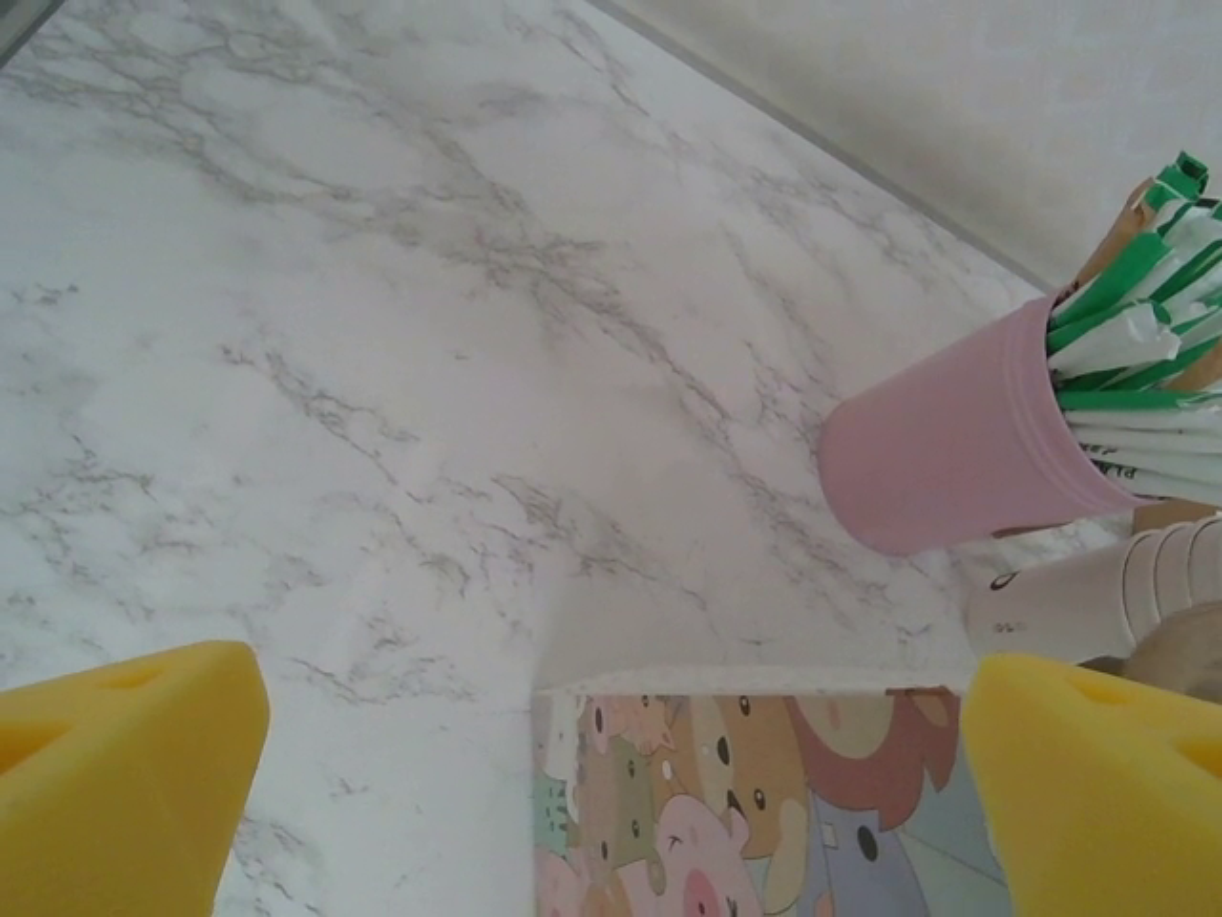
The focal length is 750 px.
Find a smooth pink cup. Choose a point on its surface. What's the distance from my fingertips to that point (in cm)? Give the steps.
Where the fingertips would meet: pixel (616, 690), depth ≈ 9.5 cm
Smooth pink cup: pixel (957, 449), depth ≈ 36.6 cm
Ahead = object depth - fingertip depth = 36.6 - 9.5 = 27.1 cm
Right of the fingertips ≈ 17.2 cm
Down from the fingertips ≈ -3.3 cm
Total distance = √(ahead² + right² + down²) = √(27.1² + 17.2² + (-3.3)²) = 32.3 cm
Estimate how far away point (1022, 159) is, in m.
0.530
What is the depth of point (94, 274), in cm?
33.1
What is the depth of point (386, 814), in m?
0.316
